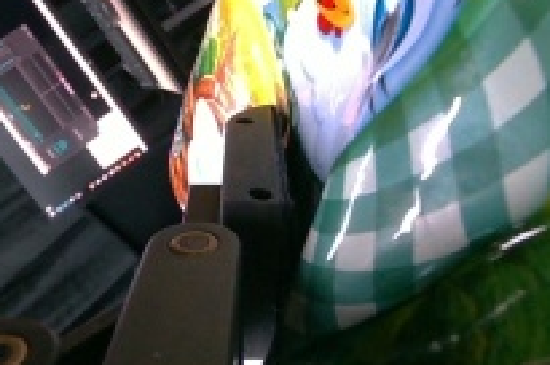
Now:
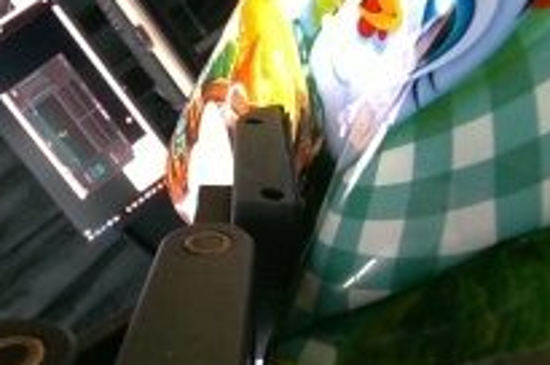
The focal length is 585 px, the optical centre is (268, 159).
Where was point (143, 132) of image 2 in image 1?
[108, 109]
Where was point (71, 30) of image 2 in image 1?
[35, 1]
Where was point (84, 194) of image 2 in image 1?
[46, 170]
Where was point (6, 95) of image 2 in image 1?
out of view
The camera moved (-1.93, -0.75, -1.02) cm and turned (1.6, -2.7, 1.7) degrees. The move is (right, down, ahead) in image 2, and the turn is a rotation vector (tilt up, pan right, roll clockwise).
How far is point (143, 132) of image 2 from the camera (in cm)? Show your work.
In image 1: (108, 109)
Lens distortion: small
With the camera's turn undone = (108, 109) rotated by (-1.6, 2.7, -1.7) degrees = (136, 130)
Disparity in x = 136 - 143 = -7 px, too small to triangulate
Depth by eye ≈ 183.7 cm
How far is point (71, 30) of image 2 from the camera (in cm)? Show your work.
In image 1: (35, 1)
Lens distortion: small
With the camera's turn undone = (35, 1) rotated by (-1.6, 2.7, -1.7) degrees = (64, 27)
Disparity in x = 64 - 71 = -7 px, too small to triangulate
Depth by eye ≈ 177.4 cm
